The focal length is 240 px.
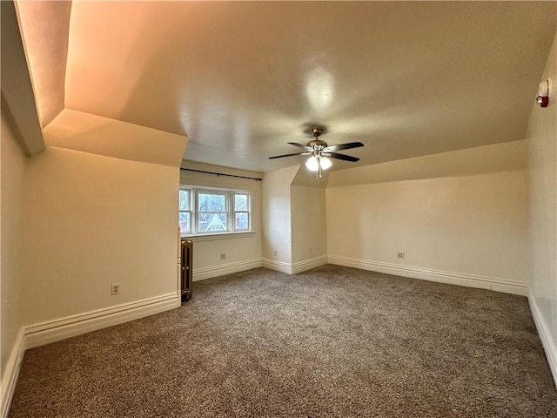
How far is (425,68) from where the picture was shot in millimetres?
1648

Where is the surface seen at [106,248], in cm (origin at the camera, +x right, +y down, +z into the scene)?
(-193, 44, 270)

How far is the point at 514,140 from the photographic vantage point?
3203 mm

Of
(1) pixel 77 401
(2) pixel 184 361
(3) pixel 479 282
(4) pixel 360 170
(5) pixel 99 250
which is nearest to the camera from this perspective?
(1) pixel 77 401

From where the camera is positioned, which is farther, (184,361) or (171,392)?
(184,361)

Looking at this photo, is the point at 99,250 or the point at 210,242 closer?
the point at 99,250

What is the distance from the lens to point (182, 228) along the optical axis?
14.4ft

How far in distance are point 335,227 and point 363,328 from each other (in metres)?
3.24

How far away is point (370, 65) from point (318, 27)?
0.52 meters

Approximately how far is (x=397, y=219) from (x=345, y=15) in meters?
4.25

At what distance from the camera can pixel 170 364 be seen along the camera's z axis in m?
1.96

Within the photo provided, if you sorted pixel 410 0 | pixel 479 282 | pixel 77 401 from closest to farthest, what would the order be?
1. pixel 410 0
2. pixel 77 401
3. pixel 479 282

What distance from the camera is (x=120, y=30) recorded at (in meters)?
1.25

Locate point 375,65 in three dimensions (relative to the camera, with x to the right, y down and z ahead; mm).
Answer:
(648, -956, 1604)

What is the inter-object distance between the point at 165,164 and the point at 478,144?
433 centimetres

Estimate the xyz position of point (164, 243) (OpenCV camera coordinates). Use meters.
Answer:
(-1.50, 0.45, 3.14)

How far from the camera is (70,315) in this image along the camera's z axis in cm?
244

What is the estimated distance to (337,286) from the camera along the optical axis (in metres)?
3.97

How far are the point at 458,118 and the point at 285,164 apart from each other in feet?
8.86

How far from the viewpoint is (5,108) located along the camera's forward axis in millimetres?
1407

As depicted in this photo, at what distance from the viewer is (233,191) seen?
505cm

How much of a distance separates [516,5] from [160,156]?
10.5ft

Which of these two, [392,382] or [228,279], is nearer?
[392,382]
